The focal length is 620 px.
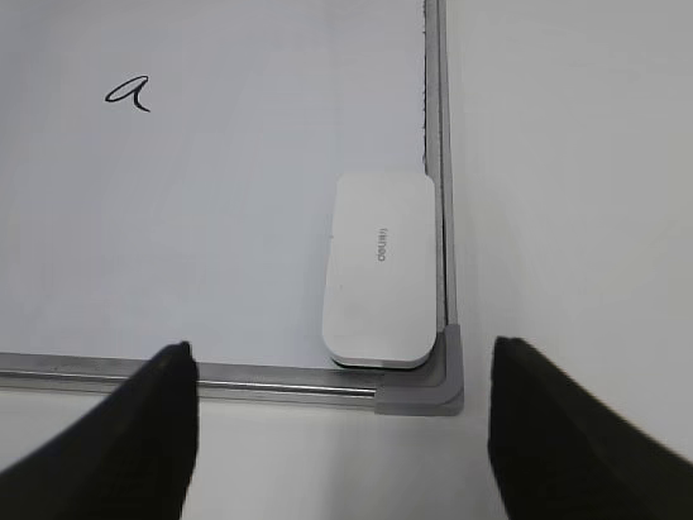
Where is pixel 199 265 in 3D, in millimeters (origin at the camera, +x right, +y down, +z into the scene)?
(-92, 3, 389)

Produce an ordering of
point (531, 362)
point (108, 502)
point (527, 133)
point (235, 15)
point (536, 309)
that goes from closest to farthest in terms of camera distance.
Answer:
point (108, 502), point (531, 362), point (536, 309), point (527, 133), point (235, 15)

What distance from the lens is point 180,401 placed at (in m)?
0.108

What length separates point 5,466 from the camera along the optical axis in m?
0.324

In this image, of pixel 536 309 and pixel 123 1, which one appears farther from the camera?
pixel 123 1

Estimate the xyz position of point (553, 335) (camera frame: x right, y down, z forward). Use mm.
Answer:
(118, 43, 355)

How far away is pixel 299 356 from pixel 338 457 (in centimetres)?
6.0

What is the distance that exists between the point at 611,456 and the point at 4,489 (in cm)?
7.4

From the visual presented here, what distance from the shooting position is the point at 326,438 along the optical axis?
326 millimetres

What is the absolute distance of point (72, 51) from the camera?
20.17 inches

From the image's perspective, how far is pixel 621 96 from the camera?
0.461 m

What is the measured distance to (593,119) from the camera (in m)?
0.450

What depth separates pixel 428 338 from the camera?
324 millimetres

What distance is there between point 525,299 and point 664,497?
0.307 m

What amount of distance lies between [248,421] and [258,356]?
37mm

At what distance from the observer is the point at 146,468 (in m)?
0.094

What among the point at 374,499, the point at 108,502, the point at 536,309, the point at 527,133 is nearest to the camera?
the point at 108,502

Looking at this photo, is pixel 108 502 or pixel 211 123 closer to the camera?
pixel 108 502

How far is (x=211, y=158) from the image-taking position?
17.31 inches

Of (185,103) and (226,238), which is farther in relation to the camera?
(185,103)

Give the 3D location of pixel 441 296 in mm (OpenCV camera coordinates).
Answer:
(57, 22, 368)

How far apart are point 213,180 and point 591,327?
260mm

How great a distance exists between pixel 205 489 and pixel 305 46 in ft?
1.147
